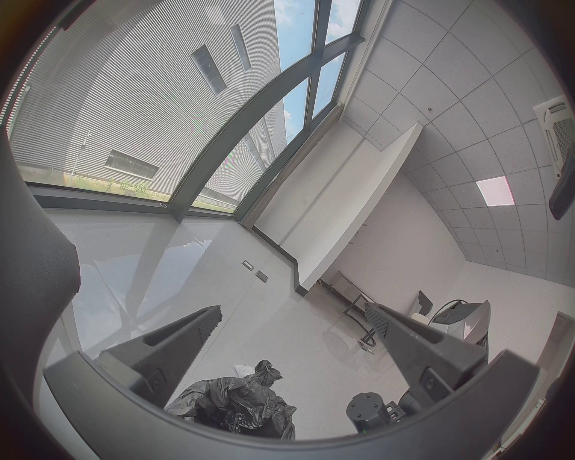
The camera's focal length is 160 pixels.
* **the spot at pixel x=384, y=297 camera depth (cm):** 279
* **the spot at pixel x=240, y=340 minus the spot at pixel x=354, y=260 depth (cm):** -218
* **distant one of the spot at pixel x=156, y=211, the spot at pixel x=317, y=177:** spot at pixel x=317, y=177
